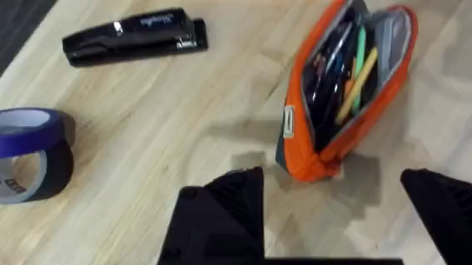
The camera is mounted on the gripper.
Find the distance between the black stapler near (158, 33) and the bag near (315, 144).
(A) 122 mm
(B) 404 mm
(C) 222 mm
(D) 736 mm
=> (C)
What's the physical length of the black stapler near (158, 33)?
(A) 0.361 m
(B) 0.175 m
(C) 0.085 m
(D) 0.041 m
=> (B)
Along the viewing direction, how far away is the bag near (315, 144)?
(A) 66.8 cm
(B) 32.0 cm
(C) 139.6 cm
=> (B)
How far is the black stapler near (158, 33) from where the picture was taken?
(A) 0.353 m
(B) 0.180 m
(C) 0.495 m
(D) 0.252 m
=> (A)
